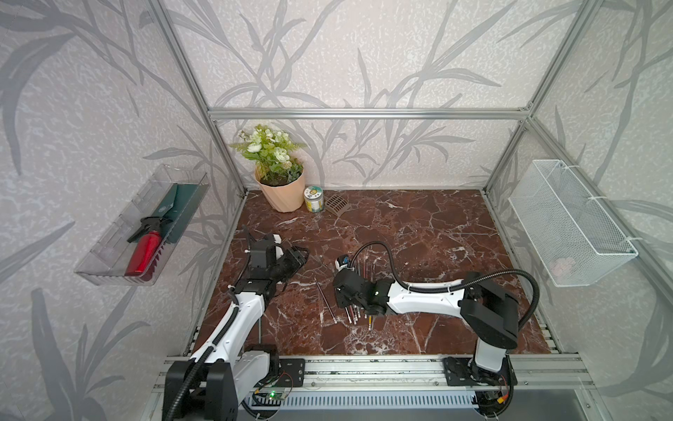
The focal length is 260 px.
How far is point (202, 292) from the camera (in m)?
0.961
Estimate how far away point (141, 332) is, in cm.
69.3
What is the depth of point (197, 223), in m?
0.941
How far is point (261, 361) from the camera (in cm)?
61.2
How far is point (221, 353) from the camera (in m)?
0.435
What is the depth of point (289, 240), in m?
1.051
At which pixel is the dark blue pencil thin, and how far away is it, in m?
(334, 319), 0.848 m
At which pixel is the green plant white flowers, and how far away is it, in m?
(274, 165), 1.001 m
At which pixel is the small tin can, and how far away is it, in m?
(313, 195), 1.094 m
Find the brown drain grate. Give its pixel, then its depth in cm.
(335, 204), 114.7 cm
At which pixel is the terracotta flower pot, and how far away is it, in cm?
(285, 198), 104.7 cm
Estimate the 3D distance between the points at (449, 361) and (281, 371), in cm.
49.4
